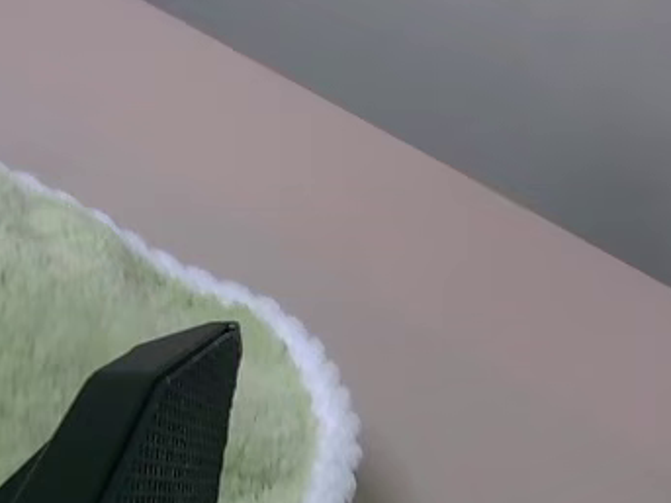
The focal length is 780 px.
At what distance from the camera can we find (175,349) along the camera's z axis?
88mm

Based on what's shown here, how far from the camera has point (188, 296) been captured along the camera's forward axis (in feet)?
0.587

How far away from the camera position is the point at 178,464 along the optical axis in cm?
8.0

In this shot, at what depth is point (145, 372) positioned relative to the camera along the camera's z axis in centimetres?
7.8

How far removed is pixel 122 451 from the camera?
6.7 cm

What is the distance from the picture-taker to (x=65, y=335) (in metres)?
0.170
